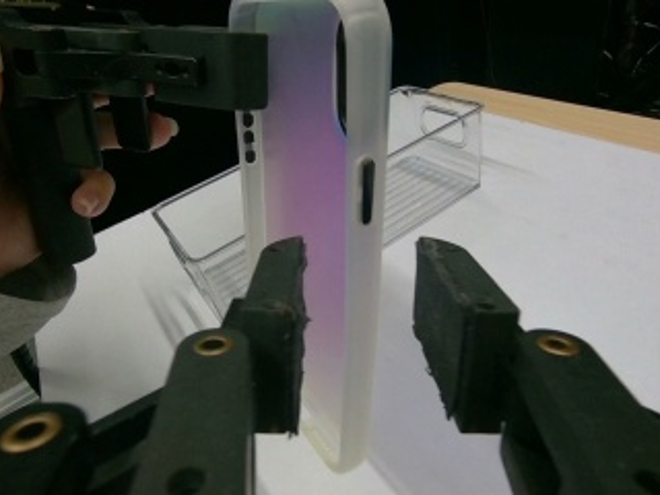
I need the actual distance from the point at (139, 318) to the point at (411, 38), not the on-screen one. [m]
1.327
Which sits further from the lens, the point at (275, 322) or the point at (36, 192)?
point at (36, 192)
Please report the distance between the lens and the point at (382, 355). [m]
0.274
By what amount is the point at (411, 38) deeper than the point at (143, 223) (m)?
0.926
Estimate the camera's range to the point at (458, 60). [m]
1.439
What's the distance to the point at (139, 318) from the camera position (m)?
0.352
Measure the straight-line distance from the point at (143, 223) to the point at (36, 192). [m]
0.286
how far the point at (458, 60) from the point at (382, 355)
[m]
1.394
